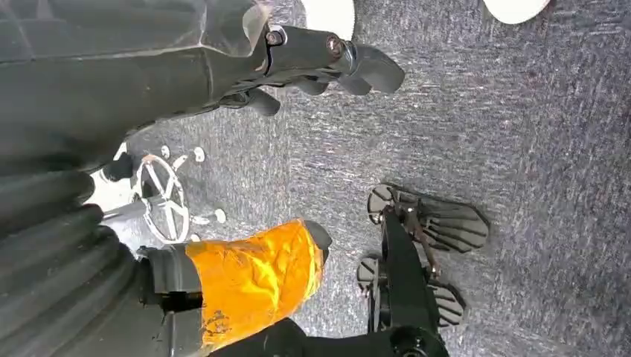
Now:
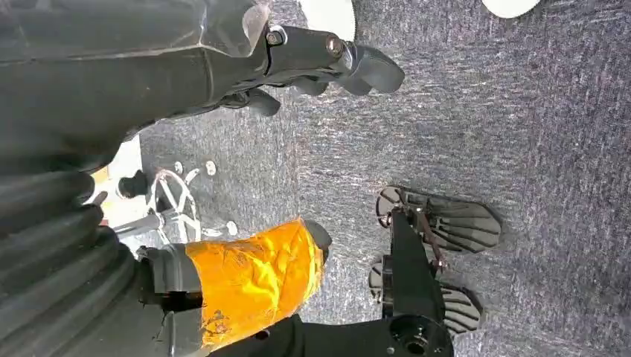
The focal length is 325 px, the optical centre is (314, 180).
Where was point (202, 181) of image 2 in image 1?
[190, 168]
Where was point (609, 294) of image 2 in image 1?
[585, 296]
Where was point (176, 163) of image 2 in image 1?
[163, 147]
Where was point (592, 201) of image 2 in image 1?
[577, 209]
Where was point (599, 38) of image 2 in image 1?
[597, 51]
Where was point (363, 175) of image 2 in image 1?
[355, 171]
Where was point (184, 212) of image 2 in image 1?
[171, 198]
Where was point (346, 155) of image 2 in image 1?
[339, 150]
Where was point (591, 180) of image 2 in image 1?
[578, 189]
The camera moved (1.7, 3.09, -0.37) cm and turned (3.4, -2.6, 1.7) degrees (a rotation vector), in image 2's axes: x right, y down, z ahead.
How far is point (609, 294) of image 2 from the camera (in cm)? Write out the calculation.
Match in image 1: (585, 296)
Lens distortion: small
Without the rotation = (585, 296) rotated by (-3.4, 2.6, -1.7) degrees = (622, 315)
Shift in y = 315 - 294 = 21 px
Pixels from centre = 315 - 180 = 135 px
Depth = (focal length * move down - pixels from centre * move ahead) / shift = (325 * 3.09 - 135 * (-0.37)) / 21 = (1004.25 - (-49.95)) / 21 = 1054.2 / 21 = 50.2 cm
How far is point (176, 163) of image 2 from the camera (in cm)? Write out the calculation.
Match in image 1: (163, 147)
Lens distortion: small
Without the rotation = (163, 147) rotated by (-3.4, 2.6, -1.7) degrees = (181, 171)
Shift in y = 171 - 163 = 8 px, too small to triangulate
Estimated depth: about 119.1 cm
